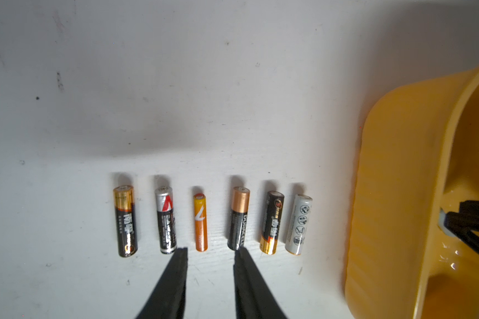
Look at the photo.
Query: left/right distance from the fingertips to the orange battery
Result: 1.0 cm to the left.
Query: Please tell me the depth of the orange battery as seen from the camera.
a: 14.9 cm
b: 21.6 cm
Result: a: 14.9 cm
